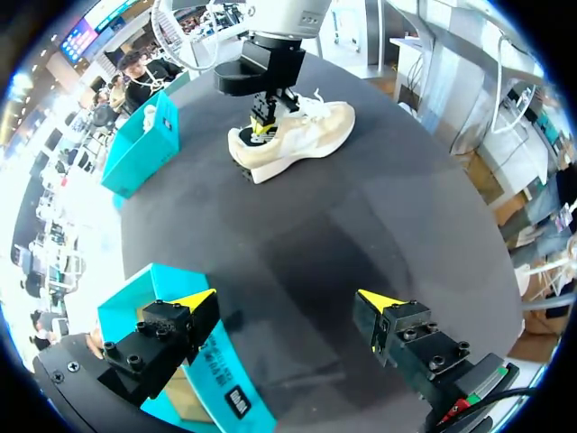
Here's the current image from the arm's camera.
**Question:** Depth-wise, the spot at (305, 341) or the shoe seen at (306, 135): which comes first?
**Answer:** the spot at (305, 341)

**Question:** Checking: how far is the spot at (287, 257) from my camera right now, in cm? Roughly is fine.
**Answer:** 34cm

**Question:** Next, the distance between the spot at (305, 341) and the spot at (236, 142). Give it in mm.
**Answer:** 371mm

